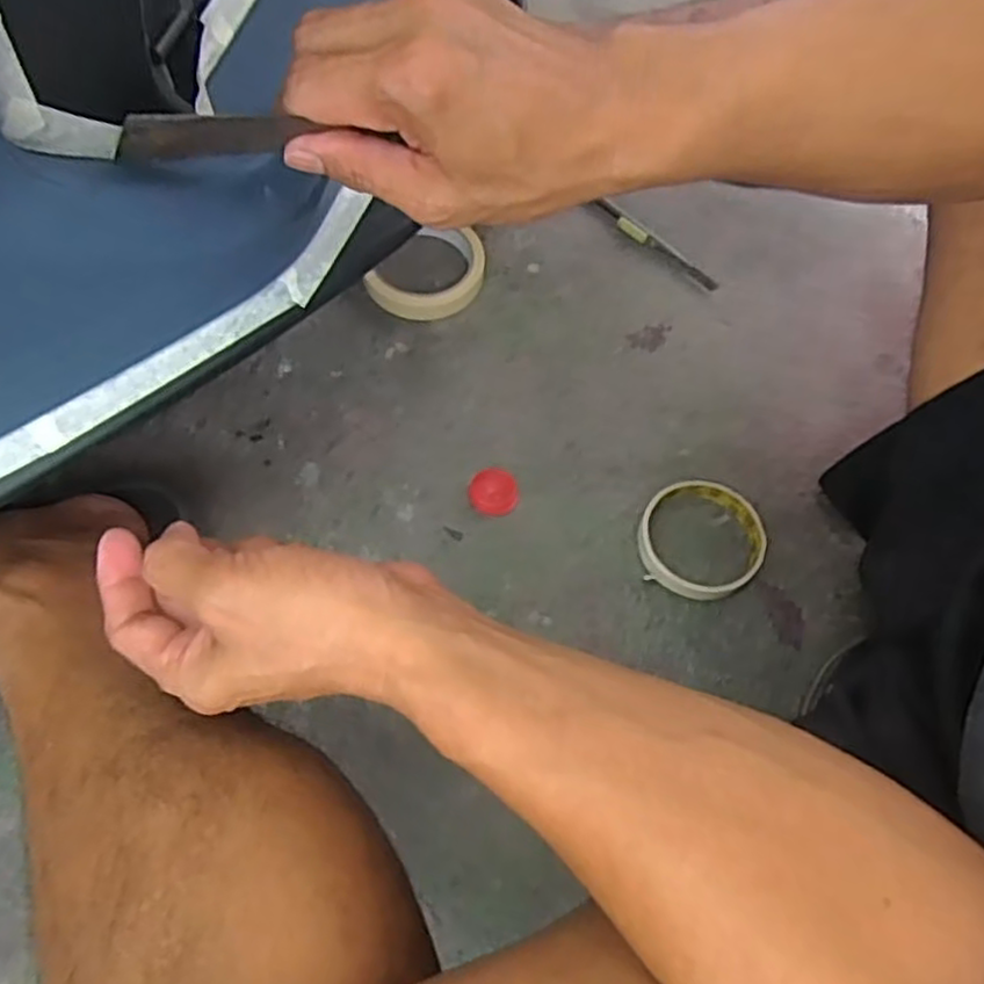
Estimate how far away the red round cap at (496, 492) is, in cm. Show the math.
Endpoints: (467, 492), (519, 492)
True span ≈ 3.7 cm
Apparent span = 519 − 467 = 52 px
Focal length ≈ 790 px
Distance from the camera = focal length × true span / apparent span = 790 × 3.7 / 52 = 56.2 cm
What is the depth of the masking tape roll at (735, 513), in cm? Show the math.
Endpoints: (636, 541), (768, 541)
True span ≈ 9.0 cm
Apparent span = 768 − 636 = 132 px
Distance from the camera = focal length × true span / apparent span = 790 × 9.0 / 132 = 53.9 cm
